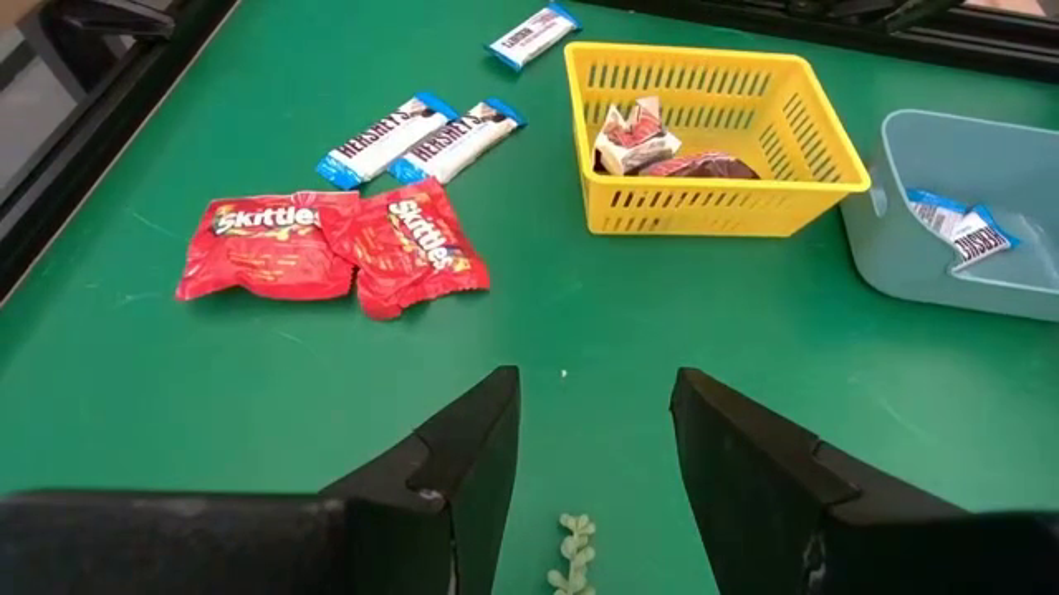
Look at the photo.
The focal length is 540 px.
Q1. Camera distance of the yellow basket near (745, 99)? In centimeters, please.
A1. 34 centimeters

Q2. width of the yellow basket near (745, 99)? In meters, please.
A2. 0.15 meters

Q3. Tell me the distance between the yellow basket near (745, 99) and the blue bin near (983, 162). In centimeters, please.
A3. 15 centimeters

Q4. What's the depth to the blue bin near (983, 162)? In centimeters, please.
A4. 32 centimeters

